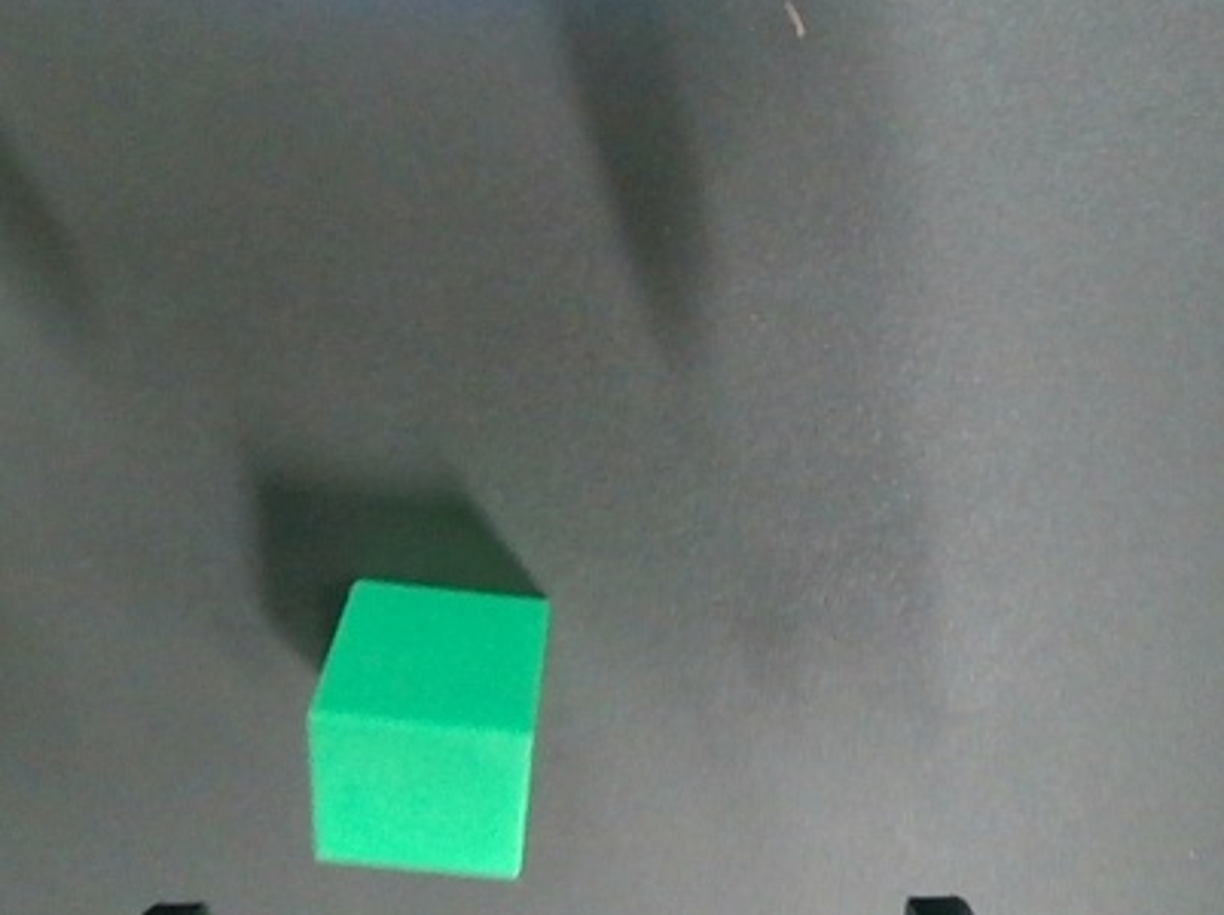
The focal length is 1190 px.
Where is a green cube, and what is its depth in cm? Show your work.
Position in the image: (428, 693)
Edge pixels: (408, 867), (437, 591)
Size in the image = sqrt((437 - 408)^2 + (867 - 591)^2) = 278 px
Real size: about 4.7 cm
Depth = focal length * real size / size in the image = 1190 * 4.7 / 278 = 20.1 cm
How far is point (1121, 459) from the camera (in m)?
0.19
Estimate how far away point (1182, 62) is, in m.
0.16
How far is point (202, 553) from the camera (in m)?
0.21
